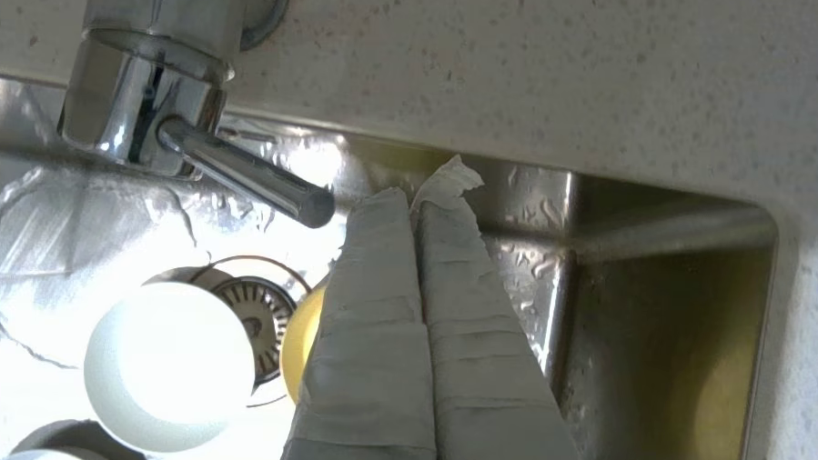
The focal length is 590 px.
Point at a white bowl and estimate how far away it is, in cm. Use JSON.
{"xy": [167, 367], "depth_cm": 44.4}
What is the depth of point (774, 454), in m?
0.243
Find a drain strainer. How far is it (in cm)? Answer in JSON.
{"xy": [260, 318], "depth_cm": 44.8}
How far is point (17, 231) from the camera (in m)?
0.454
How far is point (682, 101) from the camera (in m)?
0.245
